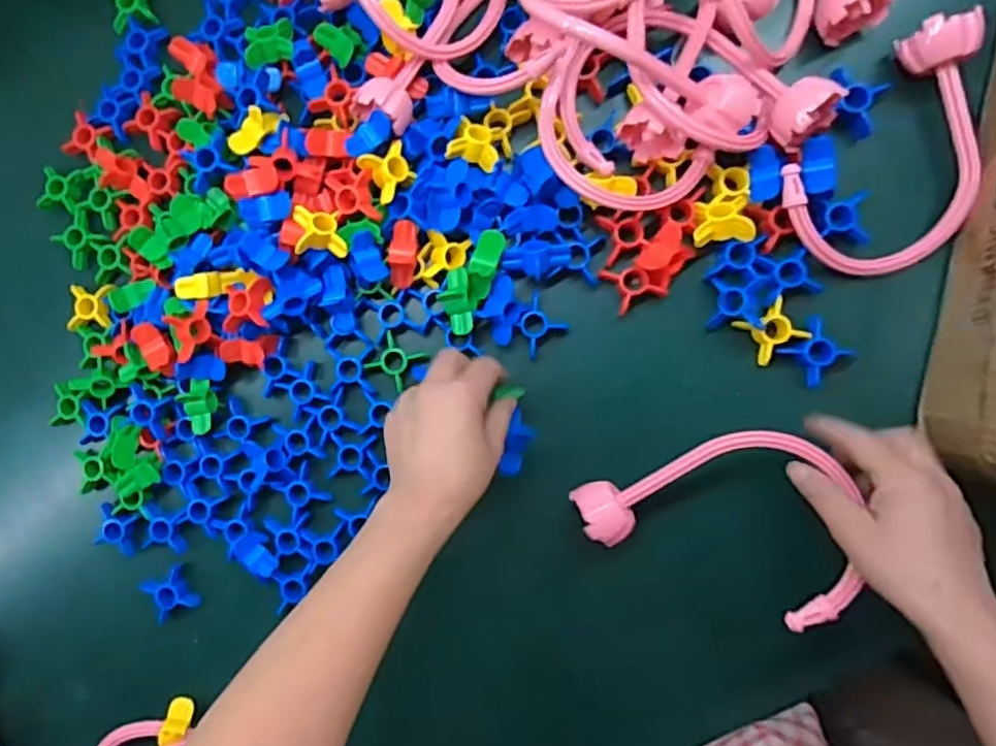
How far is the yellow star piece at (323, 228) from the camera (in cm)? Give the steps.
Opposite edges: (294, 246), (348, 246)
Physical size ≈ 4.4 cm
Size in the image = 348 - 294 = 54 px
Focal length ≈ 660 px
Depth = focal length · physical size / size in the image = 660 · 4.4 / 54 = 53.8 cm
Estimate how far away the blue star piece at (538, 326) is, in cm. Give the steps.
Opposite edges: (531, 297), (566, 332)
Physical size ≈ 4.2 cm
Size in the image = √((566 - 531)² + (332 - 297)²) = 49 px
Depth = focal length · physical size / size in the image = 660 · 4.2 / 49 = 56.6 cm
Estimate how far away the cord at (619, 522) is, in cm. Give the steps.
Opposite edges: (577, 486), (847, 608)
Physical size ≈ 21.6 cm
Size in the image = √((847 - 577)² + (608 - 486)²) = 296 px
Depth = focal length · physical size / size in the image = 660 · 21.6 / 296 = 48.2 cm
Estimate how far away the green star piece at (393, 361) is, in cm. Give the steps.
Opposite edges: (385, 332), (429, 360)
Physical size ≈ 4.5 cm
Size in the image = √((429 - 385)² + (360 - 332)²) = 52 px
Depth = focal length · physical size / size in the image = 660 · 4.5 / 52 = 57.1 cm
